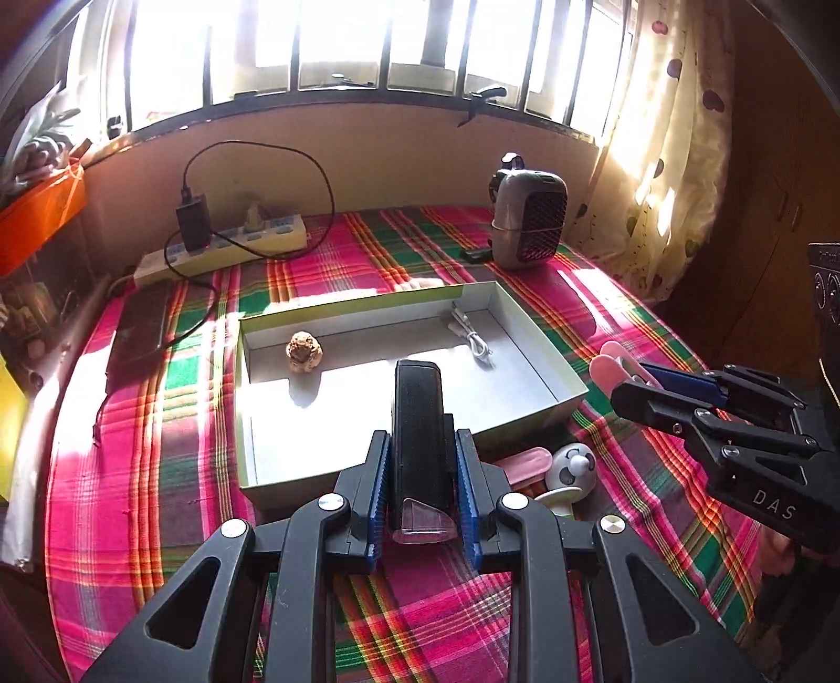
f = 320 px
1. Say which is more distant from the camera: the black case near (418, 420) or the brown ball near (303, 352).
brown ball
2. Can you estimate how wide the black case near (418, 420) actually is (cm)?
1.9
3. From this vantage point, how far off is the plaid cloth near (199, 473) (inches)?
6.9
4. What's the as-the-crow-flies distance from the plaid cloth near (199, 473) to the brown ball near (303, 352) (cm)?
11.9
